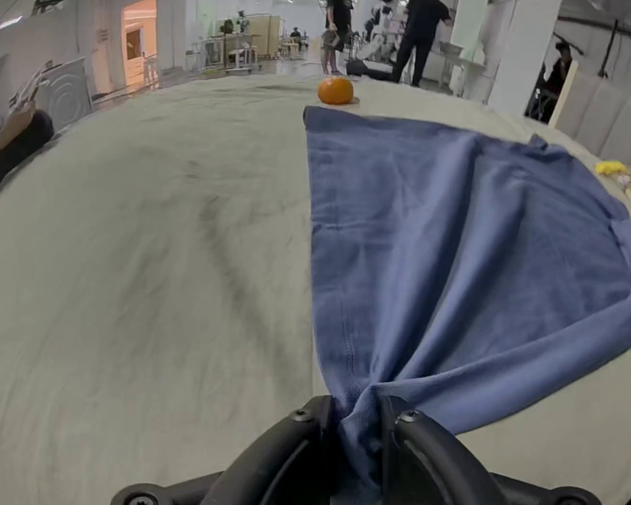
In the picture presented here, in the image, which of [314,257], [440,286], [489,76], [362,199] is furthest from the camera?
[489,76]

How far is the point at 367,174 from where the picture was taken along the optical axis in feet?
0.843

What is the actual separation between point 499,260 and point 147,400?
24.2cm

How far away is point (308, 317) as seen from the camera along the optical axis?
0.476 ft

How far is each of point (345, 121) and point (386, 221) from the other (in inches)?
8.75

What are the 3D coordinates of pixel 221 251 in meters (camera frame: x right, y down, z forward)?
(-0.065, -0.002, 0.183)

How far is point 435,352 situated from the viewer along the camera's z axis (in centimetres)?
12.3

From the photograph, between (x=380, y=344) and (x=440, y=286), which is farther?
(x=440, y=286)

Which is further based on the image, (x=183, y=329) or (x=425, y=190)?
(x=425, y=190)

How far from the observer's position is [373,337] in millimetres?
135

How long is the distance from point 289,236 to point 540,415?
0.197 metres

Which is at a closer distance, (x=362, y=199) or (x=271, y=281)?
(x=271, y=281)

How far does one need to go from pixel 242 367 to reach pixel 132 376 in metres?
0.064

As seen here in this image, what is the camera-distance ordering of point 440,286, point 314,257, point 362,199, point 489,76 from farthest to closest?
point 489,76 → point 362,199 → point 314,257 → point 440,286

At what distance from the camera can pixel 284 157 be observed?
29.3cm

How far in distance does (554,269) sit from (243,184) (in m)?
0.292

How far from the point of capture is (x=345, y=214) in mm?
211

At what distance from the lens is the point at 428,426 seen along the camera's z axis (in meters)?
0.066

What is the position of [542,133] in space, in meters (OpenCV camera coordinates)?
(0.771, -0.453, 0.675)

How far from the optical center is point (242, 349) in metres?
0.131

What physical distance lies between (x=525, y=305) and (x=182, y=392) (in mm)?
216

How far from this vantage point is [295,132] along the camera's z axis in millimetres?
356

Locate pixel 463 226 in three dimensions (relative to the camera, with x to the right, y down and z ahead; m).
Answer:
(0.121, -0.023, 0.201)
